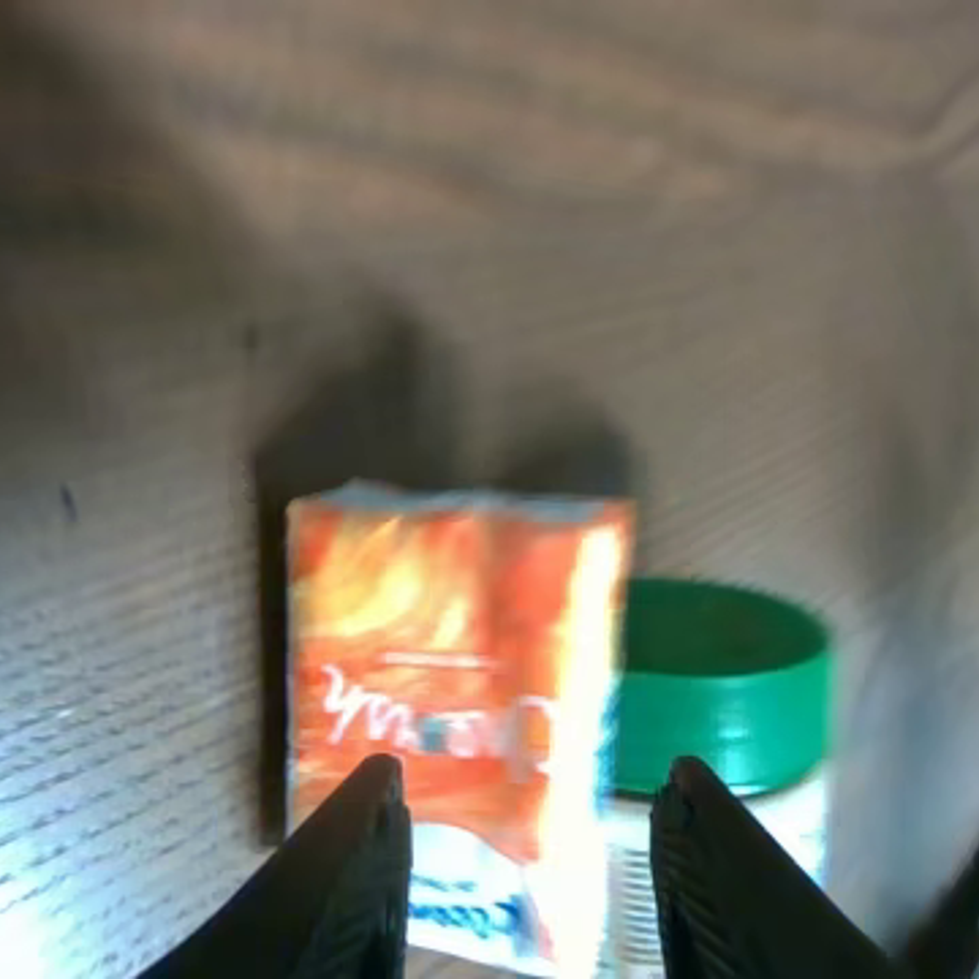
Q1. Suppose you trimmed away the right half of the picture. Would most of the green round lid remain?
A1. No.

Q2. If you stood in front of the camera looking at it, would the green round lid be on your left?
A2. Yes.

